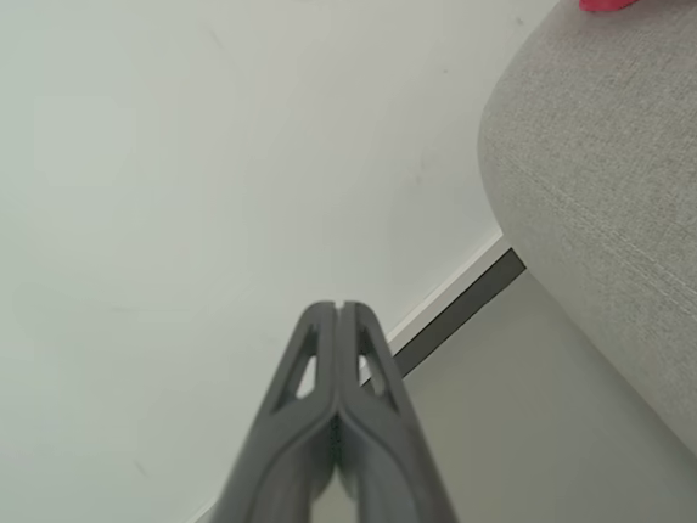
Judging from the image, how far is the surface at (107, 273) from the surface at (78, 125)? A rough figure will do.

Around 17 cm

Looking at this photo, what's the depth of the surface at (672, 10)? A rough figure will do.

Around 29 cm

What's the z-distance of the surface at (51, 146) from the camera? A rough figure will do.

Around 62 cm

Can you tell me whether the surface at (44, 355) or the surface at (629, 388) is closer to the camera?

The surface at (629, 388)

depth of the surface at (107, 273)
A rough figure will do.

Around 69 cm

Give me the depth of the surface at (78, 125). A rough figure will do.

Around 62 cm

